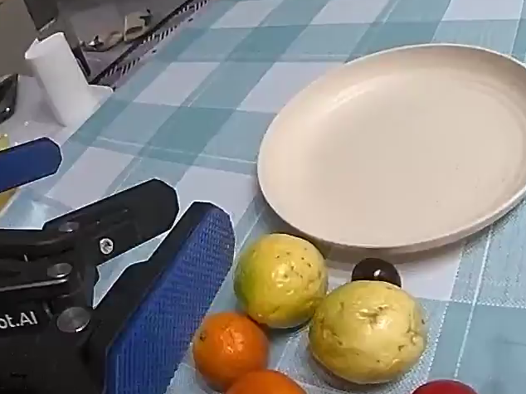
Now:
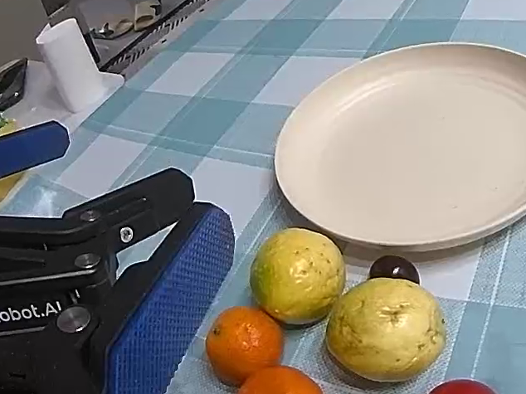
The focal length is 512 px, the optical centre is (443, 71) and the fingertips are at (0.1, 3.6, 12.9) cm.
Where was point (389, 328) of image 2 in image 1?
[368, 331]
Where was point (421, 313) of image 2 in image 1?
[400, 315]
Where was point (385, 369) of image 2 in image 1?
[366, 371]
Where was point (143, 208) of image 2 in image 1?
[124, 219]
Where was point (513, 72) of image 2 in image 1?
[494, 71]
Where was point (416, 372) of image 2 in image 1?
[398, 372]
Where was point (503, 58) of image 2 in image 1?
[483, 58]
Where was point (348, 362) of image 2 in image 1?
[330, 364]
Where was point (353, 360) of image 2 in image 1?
[335, 362]
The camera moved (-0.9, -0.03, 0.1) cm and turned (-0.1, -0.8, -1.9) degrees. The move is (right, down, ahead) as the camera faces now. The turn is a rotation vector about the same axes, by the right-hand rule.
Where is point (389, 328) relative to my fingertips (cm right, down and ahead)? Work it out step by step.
Match in image 1: (368, 331)
Lens distortion: too large to triangulate
Depth ≈ 18.4 cm
Right of the camera ≈ -2.1 cm
Down from the camera ≈ 10.2 cm
From the fingertips = (right, down, depth) - fingertips = (-2.1, 10.2, 18.4) - (0.1, 3.6, 12.9) = (-2.2, 6.6, 5.5) cm
Would closing now pinch that exact spot? no
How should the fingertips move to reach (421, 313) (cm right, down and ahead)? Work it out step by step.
Match in image 1: (400, 315)
Lens distortion: too large to triangulate
Depth ≈ 19.1 cm
Right of the camera ≈ -0.9 cm
Down from the camera ≈ 9.9 cm
From the fingertips = (right, down, depth) - fingertips = (-0.9, 9.9, 19.1) - (0.1, 3.6, 12.9) = (-1.0, 6.3, 6.2) cm
Would closing now pinch that exact spot? no
